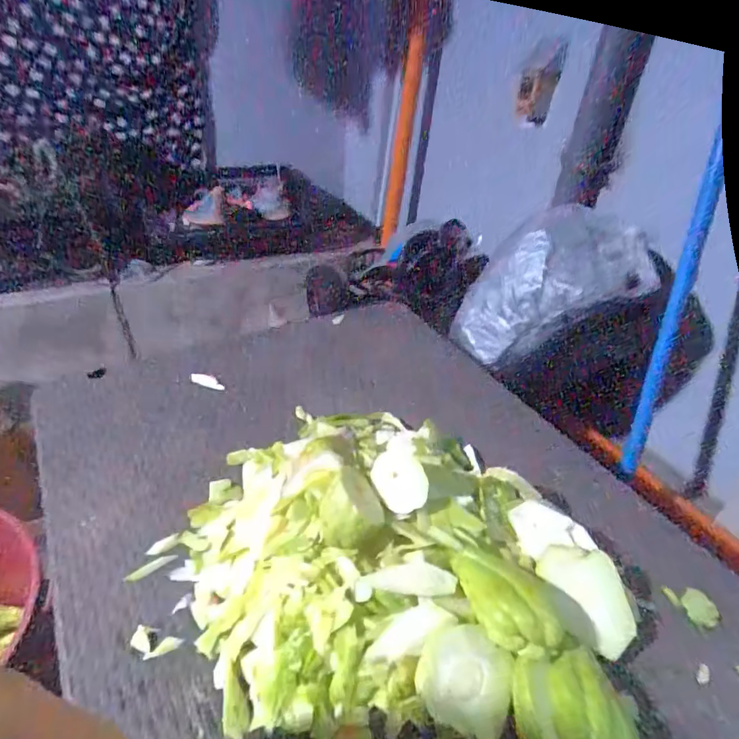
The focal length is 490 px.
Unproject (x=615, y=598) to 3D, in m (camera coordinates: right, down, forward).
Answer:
(0.268, 0.250, 0.530)

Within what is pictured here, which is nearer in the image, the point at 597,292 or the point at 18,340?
the point at 597,292

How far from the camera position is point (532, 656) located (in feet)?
1.533

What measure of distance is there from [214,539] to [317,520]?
140mm

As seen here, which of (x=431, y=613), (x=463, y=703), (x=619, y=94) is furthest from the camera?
(x=619, y=94)

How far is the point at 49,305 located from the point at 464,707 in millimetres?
1720

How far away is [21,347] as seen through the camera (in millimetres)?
1533

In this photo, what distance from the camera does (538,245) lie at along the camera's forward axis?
0.927m

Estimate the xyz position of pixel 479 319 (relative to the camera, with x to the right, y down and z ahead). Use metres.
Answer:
(0.238, -0.108, 1.056)

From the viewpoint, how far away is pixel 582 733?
0.414 m

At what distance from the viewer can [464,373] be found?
3.729ft

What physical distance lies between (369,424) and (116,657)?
0.440 metres

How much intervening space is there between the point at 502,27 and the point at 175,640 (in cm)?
87.2

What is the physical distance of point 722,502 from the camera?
3.659 feet

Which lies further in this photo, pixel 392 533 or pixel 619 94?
pixel 619 94

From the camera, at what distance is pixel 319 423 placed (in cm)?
76.7

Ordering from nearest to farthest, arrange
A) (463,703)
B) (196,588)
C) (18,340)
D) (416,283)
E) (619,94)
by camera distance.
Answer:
(463,703) < (196,588) < (619,94) < (416,283) < (18,340)

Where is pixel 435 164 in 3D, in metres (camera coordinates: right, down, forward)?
(0.138, -0.427, 1.014)

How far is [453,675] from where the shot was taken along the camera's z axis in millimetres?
471

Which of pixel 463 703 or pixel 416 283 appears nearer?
pixel 463 703

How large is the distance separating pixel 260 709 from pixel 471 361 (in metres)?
0.814

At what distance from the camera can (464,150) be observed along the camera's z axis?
968 millimetres

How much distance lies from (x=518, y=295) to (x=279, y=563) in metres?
0.684
